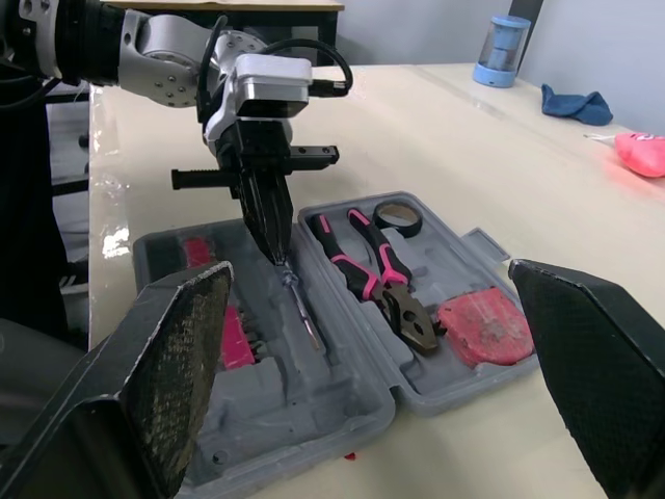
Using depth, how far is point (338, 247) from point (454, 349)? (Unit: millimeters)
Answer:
Just about 115 mm.
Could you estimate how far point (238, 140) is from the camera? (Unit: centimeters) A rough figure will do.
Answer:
Around 28 cm.
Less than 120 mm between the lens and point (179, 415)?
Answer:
yes
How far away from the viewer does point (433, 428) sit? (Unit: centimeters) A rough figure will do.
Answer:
About 23 cm.
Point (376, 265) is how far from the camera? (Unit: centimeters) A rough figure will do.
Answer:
It's roughly 32 cm from the lens.
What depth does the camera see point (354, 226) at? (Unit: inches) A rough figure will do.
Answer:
The camera is 14 in from point (354, 226).
